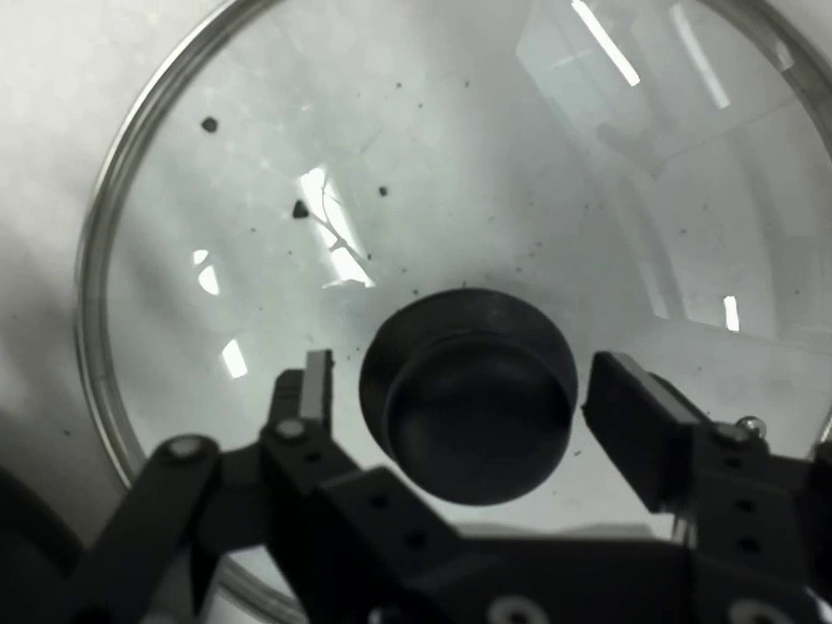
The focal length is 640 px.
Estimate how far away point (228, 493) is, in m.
0.11
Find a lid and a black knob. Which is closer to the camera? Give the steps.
Lid: pixel (598, 159), depth: about 19.0 cm
Black knob: pixel (467, 384), depth: about 16.5 cm
Depths: 16.5 < 19.0
Answer: black knob
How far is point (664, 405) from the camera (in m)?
0.14
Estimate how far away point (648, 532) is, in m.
0.22
